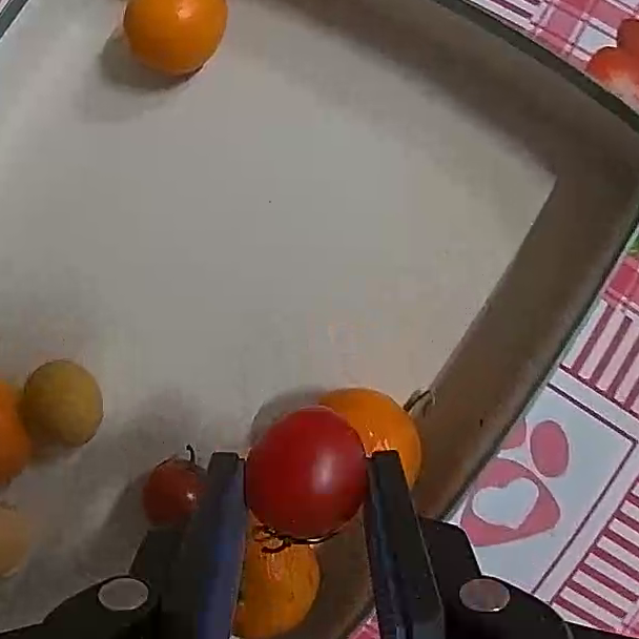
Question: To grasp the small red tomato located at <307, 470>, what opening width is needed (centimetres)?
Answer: 2.4 cm

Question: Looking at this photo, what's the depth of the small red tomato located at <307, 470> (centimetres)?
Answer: 11.0 cm

